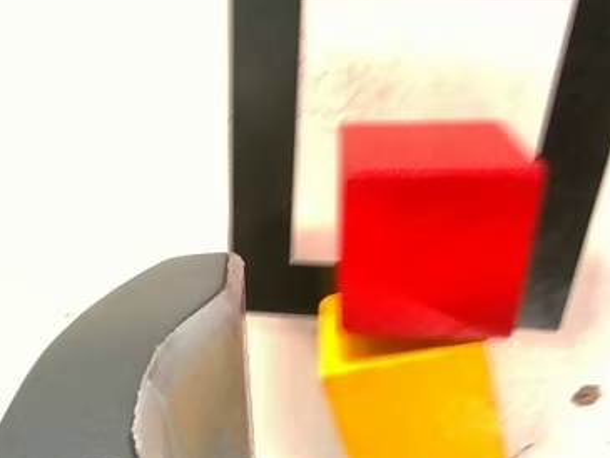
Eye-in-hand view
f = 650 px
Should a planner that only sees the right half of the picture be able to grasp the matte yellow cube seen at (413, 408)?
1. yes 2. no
1
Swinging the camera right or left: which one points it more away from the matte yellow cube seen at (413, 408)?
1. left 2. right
1
